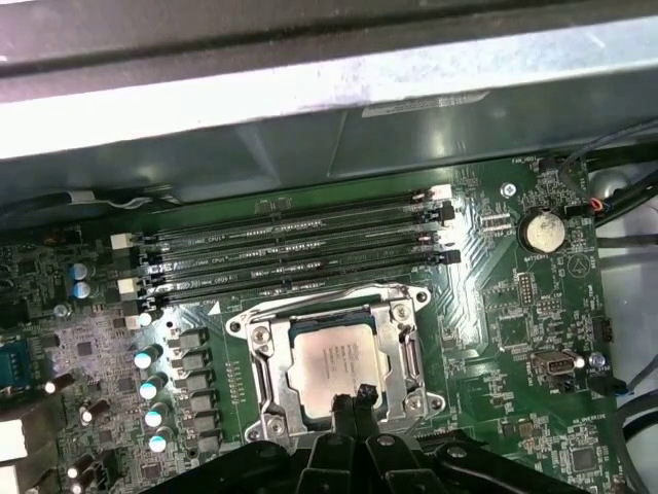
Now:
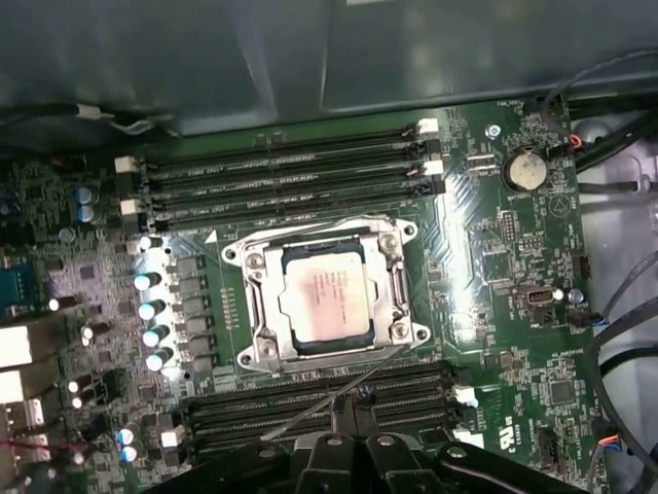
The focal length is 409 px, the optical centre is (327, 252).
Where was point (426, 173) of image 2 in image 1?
[439, 241]
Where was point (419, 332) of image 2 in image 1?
[434, 402]
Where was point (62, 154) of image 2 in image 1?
[55, 227]
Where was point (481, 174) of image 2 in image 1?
[496, 235]
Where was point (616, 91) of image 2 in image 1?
[636, 140]
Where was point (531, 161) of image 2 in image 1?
[549, 221]
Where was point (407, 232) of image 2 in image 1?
[420, 298]
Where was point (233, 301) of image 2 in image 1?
[239, 374]
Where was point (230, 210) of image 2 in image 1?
[234, 280]
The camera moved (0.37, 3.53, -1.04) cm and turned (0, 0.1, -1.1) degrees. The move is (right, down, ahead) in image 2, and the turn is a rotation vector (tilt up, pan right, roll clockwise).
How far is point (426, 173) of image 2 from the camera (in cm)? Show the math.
In image 1: (439, 241)
Lens distortion: small
Without the rotation = (439, 241) rotated by (0, -0.1, 1.1) degrees = (438, 243)
Shift in y = 243 - 173 = 70 px
Pixels from centre = 243 - 252 = -9 px
Depth = (focal length × move down - pixels from centre × move ahead) / shift = (409 × 3.53 - (-9) × (-1.04)) / 70 = (1443.77 - 9.36) / 70 = 1434.41 / 70 = 20.5 cm
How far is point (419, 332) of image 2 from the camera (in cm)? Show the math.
In image 1: (434, 402)
Lens distortion: small
Without the rotation = (434, 402) rotated by (0, -0.1, 1.1) degrees = (430, 404)
Shift in y = 404 - 332 = 72 px
Pixels from centre = 404 - 252 = 152 px
Depth = (focal length × move down - pixels from centre × move ahead) / shift = (409 × 3.53 - 152 × (-1.04)) / 72 = (1443.77 - (-158.08)) / 72 = 1601.85 / 72 = 22.2 cm
